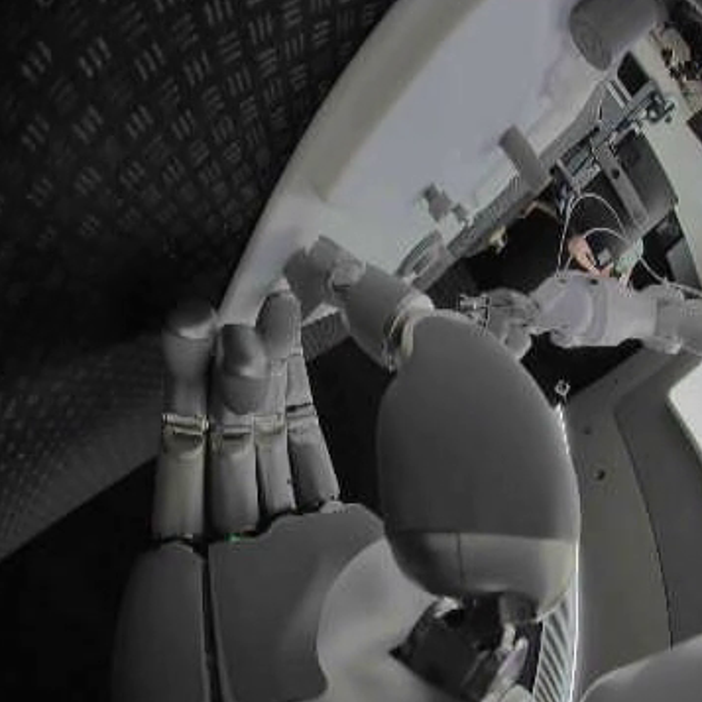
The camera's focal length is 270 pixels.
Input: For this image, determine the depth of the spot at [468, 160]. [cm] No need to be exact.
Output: 13 cm
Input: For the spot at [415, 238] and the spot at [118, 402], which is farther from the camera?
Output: The spot at [415, 238]
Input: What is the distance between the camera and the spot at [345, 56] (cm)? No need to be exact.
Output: 6 cm
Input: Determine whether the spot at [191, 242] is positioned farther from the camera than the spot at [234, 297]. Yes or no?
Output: No
